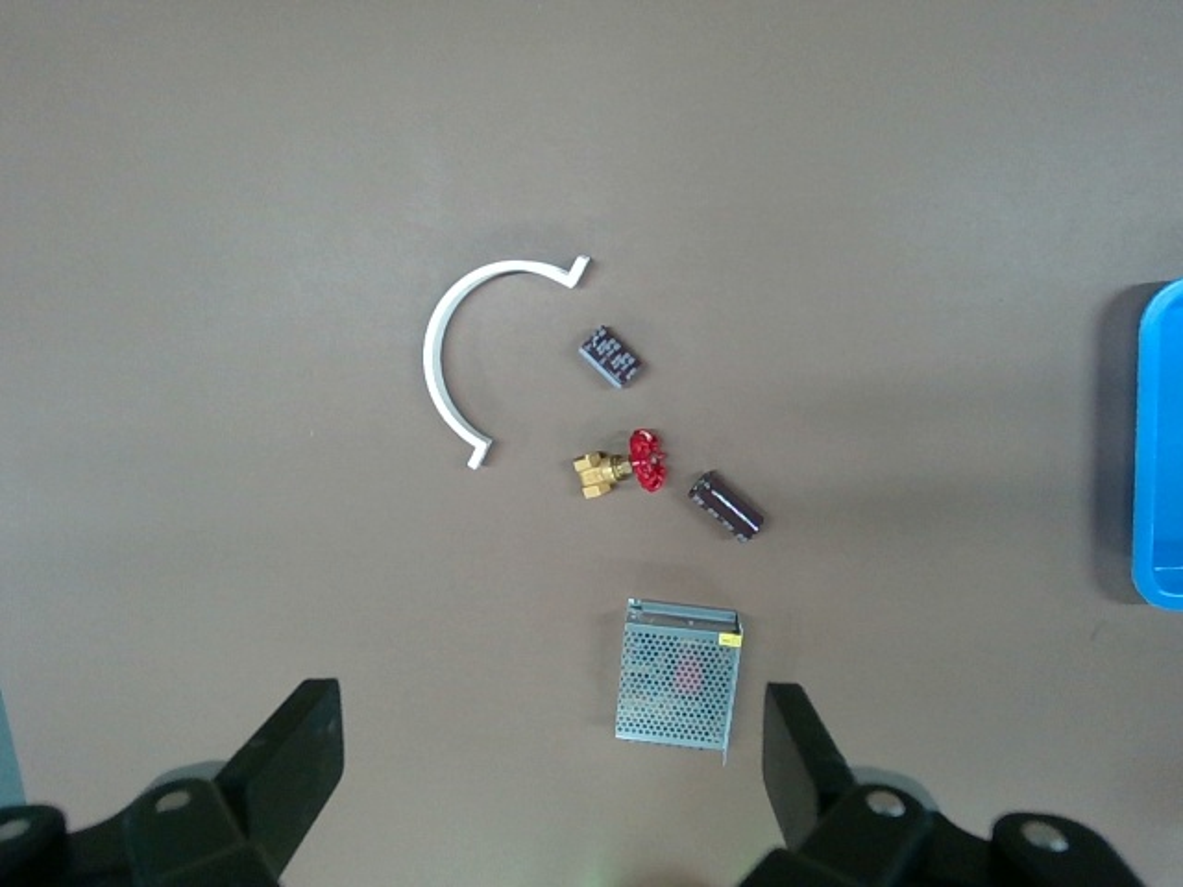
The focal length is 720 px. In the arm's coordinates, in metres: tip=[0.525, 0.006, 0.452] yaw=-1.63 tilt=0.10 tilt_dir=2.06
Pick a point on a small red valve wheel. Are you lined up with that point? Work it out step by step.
Small red valve wheel: at (647, 457)
Going straight down, the gripper lands at: (631, 455)
Offset right in the image ≈ 0.013 m
Offset up in the image ≈ -0.002 m
Image right, in the arm's axes = (cos(yaw), sin(yaw)) = (cos(-1.63), sin(-1.63)) = (-0.059, -0.998)
Image up, in the arm's axes = (-sin(yaw), cos(yaw)) = (0.998, -0.059)
Move = offset right × image right + offset up × image up = 0.013 × (-0.059, -0.998) + (-0.002) × (0.998, -0.059) = (-0.003, -0.013) m
Target = tip + move = (0.525, 0.006) + (-0.003, -0.013) = (0.522, -0.007) m
Length of the move = √((-0.003)² + (-0.013)²) = 0.013 m
Lined up (within 0.02 m)? 0.013 < 0.02, so yes
